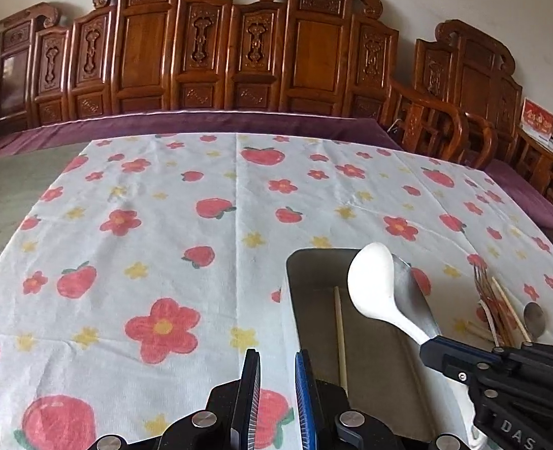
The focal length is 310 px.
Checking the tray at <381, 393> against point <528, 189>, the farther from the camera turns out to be point <528, 189>.
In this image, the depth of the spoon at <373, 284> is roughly 0.208 metres.
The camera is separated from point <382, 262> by 0.210 metres.
